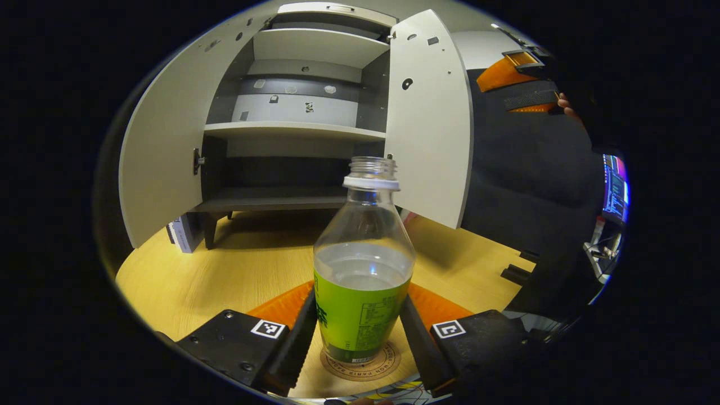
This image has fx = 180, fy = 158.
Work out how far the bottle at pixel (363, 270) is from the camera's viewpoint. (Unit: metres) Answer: 0.087 m.
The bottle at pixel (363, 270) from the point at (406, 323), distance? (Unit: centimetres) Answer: 5.8 cm.
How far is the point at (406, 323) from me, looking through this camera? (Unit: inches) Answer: 3.6 in.
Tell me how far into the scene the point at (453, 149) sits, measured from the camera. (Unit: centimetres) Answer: 25.5 cm.
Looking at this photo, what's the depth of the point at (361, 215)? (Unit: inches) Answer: 3.8 in.
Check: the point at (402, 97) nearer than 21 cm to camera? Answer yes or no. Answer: No.
